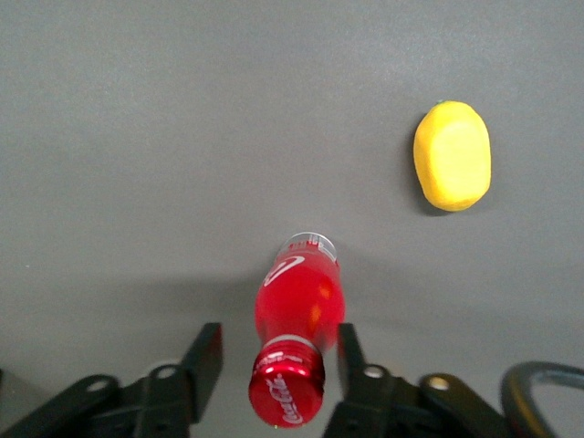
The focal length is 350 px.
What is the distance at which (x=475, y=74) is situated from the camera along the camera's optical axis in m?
0.278

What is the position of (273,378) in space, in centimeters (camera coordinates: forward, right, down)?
(11.9, -0.8, 5.4)

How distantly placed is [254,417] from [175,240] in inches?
7.28

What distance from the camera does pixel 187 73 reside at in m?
0.289

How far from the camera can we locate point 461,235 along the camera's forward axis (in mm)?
298

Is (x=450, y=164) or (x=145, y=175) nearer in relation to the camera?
(x=450, y=164)

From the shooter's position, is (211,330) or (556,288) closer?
(211,330)

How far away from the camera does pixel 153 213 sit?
309 mm

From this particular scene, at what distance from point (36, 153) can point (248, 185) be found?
0.191 metres

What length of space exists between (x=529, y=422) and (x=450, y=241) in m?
0.213

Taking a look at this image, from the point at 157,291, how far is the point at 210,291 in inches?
1.94

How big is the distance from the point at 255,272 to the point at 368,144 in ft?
0.480

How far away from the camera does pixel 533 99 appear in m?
0.279

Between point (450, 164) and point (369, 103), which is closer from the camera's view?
point (450, 164)

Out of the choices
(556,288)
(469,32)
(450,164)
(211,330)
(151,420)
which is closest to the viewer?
(151,420)

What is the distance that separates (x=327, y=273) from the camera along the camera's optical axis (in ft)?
0.653

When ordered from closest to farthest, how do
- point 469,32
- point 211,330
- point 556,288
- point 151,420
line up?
point 151,420
point 211,330
point 469,32
point 556,288

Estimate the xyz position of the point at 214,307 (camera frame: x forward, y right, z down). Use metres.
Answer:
(0.319, -0.074, 0.081)

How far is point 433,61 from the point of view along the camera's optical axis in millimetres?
279

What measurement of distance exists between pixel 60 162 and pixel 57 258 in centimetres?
8.8

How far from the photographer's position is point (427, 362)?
0.317 metres

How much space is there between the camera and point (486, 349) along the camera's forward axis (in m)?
0.312

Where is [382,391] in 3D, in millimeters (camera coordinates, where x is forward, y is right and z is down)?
(95, 23, 47)
